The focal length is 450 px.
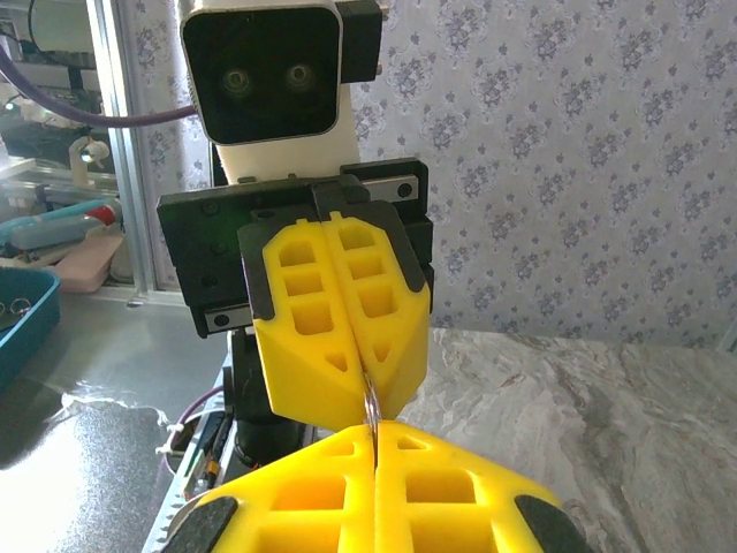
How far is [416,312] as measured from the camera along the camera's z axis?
123 millimetres

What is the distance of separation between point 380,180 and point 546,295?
653 millimetres

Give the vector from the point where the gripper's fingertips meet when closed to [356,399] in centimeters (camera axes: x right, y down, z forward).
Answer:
(-0.4, -0.6, 1.5)

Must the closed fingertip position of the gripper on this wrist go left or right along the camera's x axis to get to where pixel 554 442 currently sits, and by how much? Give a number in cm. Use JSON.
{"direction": "right", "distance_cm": 21.6}

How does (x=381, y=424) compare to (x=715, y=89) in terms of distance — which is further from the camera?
(x=715, y=89)

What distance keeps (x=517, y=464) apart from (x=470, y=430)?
2.49 inches

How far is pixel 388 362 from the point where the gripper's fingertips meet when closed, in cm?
2.5

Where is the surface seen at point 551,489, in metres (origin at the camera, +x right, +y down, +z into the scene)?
(0.190, 0.223, 0.469)

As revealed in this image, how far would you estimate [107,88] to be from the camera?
0.578 metres

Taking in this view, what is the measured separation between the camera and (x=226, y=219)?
15.6 centimetres

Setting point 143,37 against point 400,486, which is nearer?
point 400,486

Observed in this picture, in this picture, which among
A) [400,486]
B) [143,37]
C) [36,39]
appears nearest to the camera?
[400,486]

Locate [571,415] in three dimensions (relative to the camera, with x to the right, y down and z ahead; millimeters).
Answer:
(257, 176, 570)

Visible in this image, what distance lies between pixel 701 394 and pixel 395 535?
2.471 ft

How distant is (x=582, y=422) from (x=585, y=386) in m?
0.077

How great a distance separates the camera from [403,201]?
0.181 meters

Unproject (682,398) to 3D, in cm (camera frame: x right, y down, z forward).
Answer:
(43.6, 16.9, 62.2)

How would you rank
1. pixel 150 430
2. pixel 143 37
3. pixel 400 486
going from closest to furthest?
1. pixel 400 486
2. pixel 150 430
3. pixel 143 37

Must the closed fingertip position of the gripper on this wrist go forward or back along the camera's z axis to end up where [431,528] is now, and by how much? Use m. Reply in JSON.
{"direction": "back", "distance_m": 0.035}

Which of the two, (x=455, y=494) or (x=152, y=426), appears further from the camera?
(x=152, y=426)

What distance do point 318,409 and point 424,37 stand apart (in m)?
0.576

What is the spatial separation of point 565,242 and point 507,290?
120 millimetres

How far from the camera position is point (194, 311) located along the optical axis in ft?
0.576

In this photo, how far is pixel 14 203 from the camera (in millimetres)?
1027

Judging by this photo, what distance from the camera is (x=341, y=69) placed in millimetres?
137

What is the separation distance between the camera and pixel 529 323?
781 millimetres

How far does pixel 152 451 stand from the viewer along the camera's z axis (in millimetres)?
462
